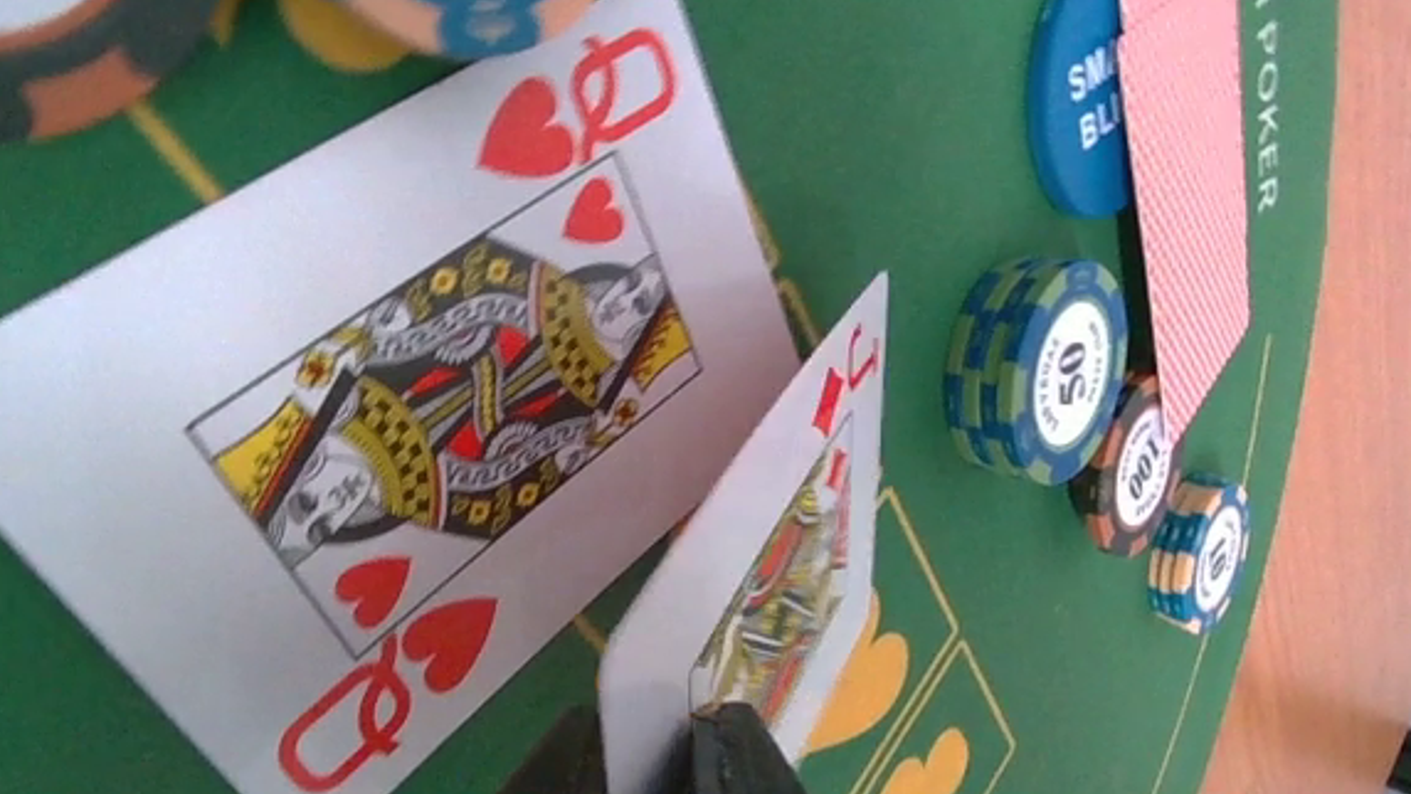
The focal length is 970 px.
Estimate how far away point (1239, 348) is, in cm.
25.8
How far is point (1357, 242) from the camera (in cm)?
31.5
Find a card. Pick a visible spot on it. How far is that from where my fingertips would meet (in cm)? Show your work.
Where the fingertips would meet: at (665, 757), depth ≈ 9.5 cm
Card: at (339, 440), depth ≈ 9.8 cm
Forward = object depth − fingertip depth = 9.8 − 9.5 = 0.3 cm
Right of the fingertips ≈ -3.3 cm
Down from the fingertips ≈ -3.1 cm
Total distance = √(forward² + right² + down²) = √(0.3² + (-3.3)² + (-3.1)²) = 4.5 cm
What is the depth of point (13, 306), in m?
0.08
